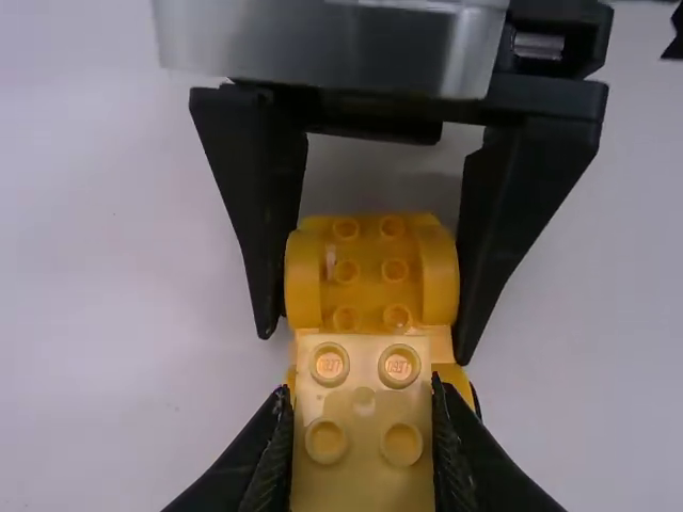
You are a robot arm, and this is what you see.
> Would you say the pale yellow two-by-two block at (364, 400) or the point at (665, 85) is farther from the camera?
the point at (665, 85)
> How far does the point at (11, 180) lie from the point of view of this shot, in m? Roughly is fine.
approx. 0.19 m
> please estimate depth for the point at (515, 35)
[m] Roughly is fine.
approx. 0.10 m
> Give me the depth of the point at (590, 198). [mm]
approx. 172 mm
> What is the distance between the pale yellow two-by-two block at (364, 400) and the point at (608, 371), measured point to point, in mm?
approx. 102 mm
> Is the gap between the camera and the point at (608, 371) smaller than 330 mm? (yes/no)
yes
